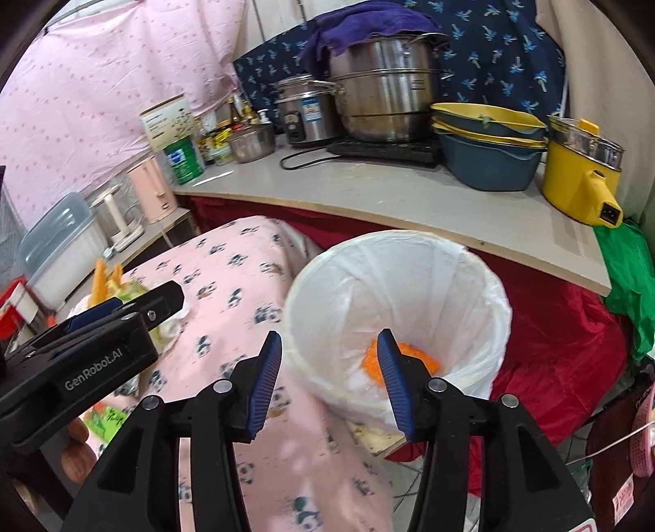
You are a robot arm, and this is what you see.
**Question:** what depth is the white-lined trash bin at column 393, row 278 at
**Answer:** It's 39.0 centimeters away.

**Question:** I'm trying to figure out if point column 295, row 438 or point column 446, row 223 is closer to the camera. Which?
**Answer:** Point column 295, row 438 is closest.

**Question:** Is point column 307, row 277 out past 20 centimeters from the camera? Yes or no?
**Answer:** Yes.

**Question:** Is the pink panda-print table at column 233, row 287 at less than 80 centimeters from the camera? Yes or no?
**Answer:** Yes.

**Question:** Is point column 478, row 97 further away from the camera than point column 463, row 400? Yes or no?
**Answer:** Yes.

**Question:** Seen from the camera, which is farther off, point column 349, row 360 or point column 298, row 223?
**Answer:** Probably point column 298, row 223.

